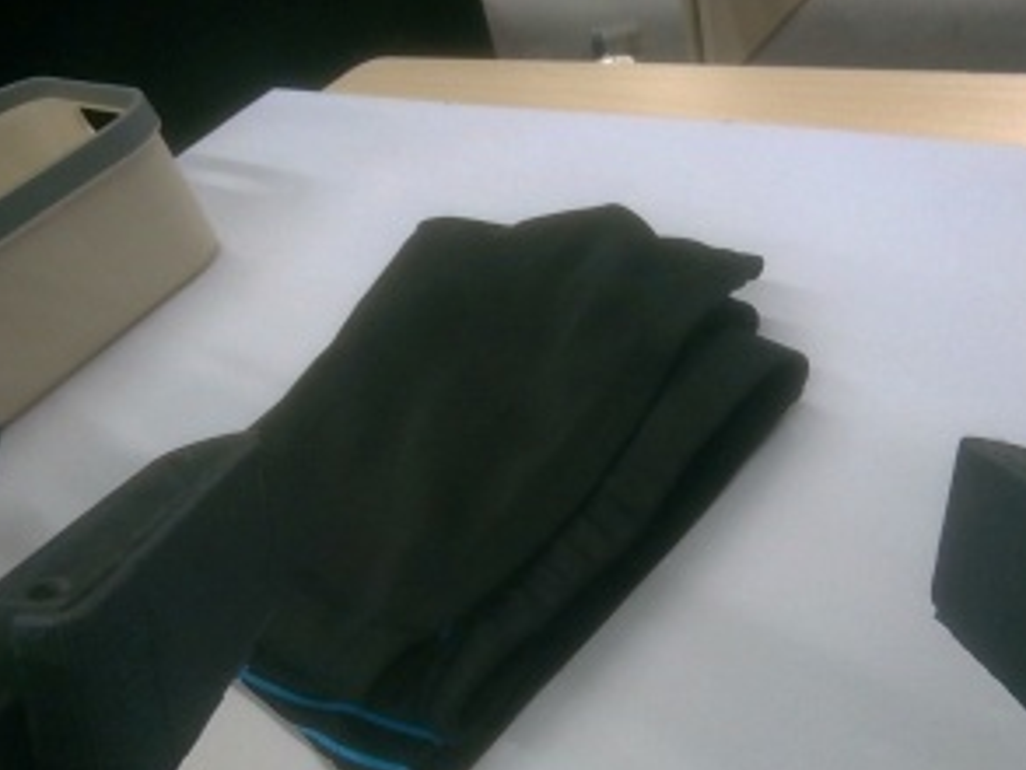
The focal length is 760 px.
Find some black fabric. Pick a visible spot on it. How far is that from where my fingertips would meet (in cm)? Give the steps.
Where the fingertips would meet: at (591, 457), depth ≈ 11.2 cm
Black fabric: at (544, 390), depth ≈ 24.4 cm
Ahead = object depth - fingertip depth = 24.4 - 11.2 = 13.2 cm
Right of the fingertips ≈ -0.5 cm
Down from the fingertips ≈ -1.4 cm
Distance = √(ahead² + right² + down²) = √(13.2² + (-0.5)² + (-1.4)²) = 13.3 cm
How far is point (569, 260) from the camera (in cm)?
28.4
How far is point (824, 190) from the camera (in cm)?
32.9
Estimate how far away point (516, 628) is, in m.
0.194
